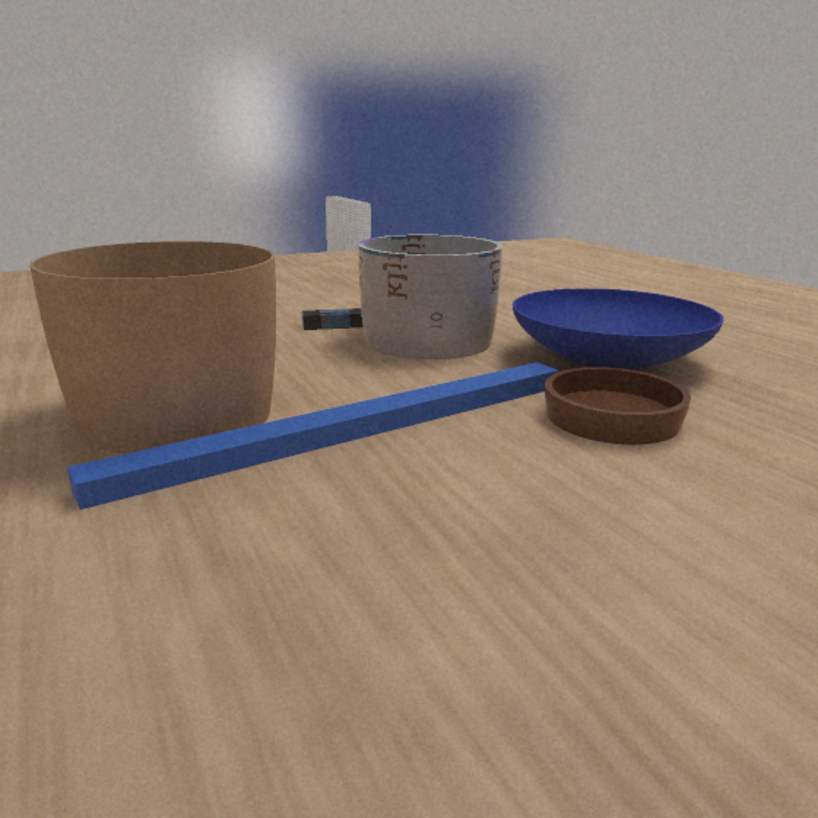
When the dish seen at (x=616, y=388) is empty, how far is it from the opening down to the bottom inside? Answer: Approximately 1.3 cm
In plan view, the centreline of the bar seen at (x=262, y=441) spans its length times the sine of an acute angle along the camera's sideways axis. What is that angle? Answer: Approximately 55 deg
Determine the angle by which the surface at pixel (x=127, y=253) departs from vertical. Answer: Approximately 0 deg
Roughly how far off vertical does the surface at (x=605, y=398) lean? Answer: Approximately 89 deg
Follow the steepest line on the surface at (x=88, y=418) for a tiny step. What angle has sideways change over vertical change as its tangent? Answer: Approximately 8 deg
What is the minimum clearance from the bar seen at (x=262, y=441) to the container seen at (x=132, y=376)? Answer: Approximately 1.0 cm
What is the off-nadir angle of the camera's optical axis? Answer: Approximately 69 deg
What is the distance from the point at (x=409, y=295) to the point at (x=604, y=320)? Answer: Approximately 16.6 cm
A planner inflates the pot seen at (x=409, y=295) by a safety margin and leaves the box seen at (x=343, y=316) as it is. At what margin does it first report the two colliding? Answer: Approximately 1.2 cm
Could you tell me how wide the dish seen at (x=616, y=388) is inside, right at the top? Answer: Approximately 7.1 cm
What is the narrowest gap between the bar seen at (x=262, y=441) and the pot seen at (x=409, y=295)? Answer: Approximately 6.3 cm
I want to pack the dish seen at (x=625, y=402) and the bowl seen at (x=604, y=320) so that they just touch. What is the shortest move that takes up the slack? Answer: Approximately 1.3 cm
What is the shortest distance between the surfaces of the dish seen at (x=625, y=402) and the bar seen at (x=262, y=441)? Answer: Approximately 1.4 cm
